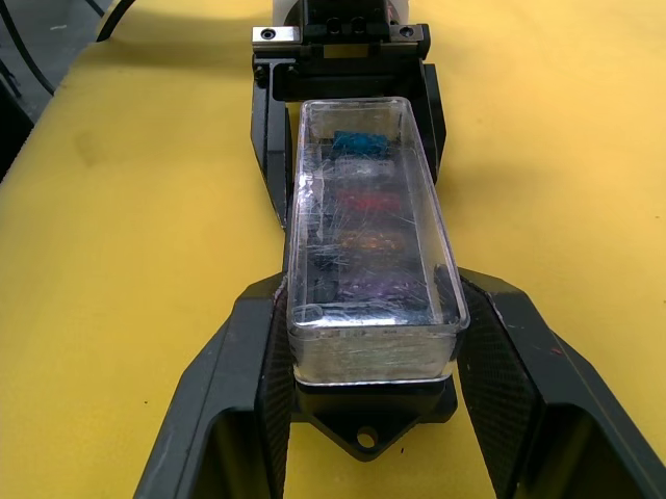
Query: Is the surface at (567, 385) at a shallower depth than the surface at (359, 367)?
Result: Yes
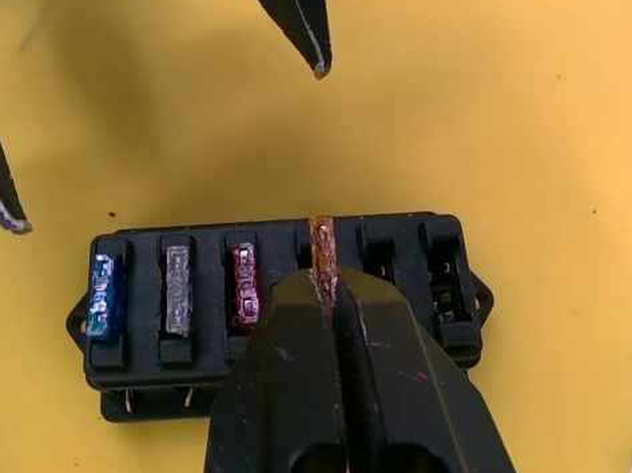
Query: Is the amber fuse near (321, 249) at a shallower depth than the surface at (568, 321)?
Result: Yes
